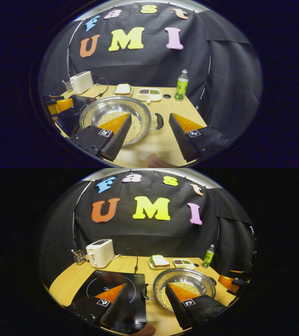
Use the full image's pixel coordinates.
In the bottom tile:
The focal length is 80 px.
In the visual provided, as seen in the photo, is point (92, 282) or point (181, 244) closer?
point (92, 282)

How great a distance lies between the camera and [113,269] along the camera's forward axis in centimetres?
38.6

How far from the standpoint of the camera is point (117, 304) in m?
0.07

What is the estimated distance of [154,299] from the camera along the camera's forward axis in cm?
19.9

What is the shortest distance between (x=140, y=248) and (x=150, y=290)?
47.9cm

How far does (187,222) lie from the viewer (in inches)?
23.79

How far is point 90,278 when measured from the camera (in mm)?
242

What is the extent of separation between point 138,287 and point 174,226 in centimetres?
63.5

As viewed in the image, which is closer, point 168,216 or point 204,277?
point 204,277

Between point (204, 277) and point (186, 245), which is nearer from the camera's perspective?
point (204, 277)

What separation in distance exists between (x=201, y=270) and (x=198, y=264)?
8.1 centimetres

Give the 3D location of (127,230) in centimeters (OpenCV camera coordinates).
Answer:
(-18.3, -22.4, 61.5)

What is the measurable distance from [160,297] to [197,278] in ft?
0.66

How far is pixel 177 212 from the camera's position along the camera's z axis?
576 mm

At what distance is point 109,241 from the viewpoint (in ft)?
1.53

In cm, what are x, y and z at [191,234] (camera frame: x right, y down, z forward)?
(43.4, -21.2, 63.9)

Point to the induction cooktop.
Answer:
(111,281)

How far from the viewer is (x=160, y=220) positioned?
607 mm
